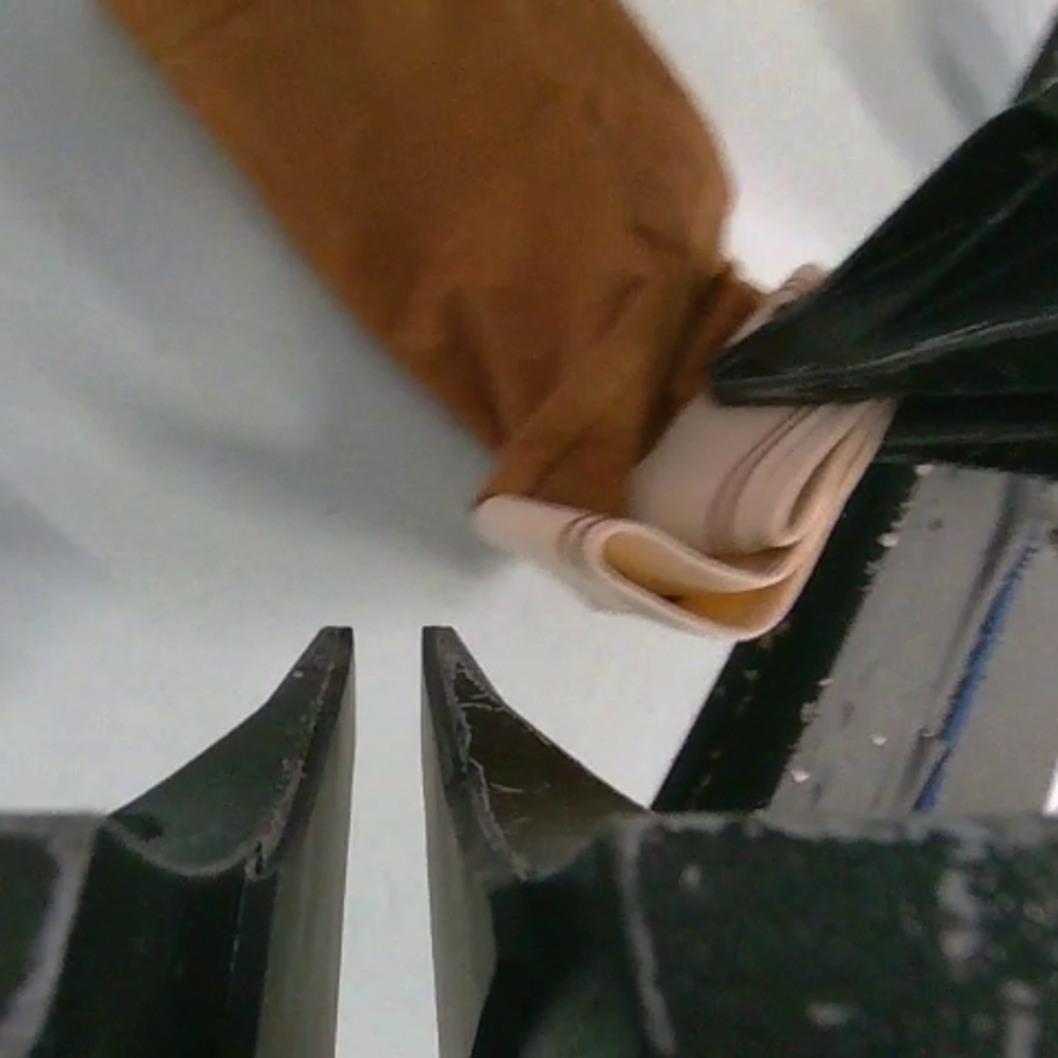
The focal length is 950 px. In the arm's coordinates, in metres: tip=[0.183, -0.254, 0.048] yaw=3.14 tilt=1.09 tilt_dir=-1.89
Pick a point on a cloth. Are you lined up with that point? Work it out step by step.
Cloth: at (468, 144)
Going straight down, the gripper lands at: (274, 653)
Error right in the image ≈ 0.031 m
Error up in the image ≈ 0.104 m
Image right, in the arm's axes = (cos(yaw), sin(yaw)) = (cos(3.14), sin(3.14)) = (-1.000, 0.002)
Image up, in the arm's axes = (-sin(yaw), cos(yaw)) = (-0.002, -1.000)
Move = error right · image right + error up · image up = 0.031 · (-1.000, 0.002) + 0.104 · (-0.002, -1.000) = (-0.031, -0.104) m
New position = tip + move = (0.183, -0.254) + (-0.031, -0.104) = (0.152, -0.358) m
Length of the move = √((-0.031)² + (-0.104)²) = 0.109 m
Lined up (within 0.02 m)? 0.109 ≥ 0.02, so no
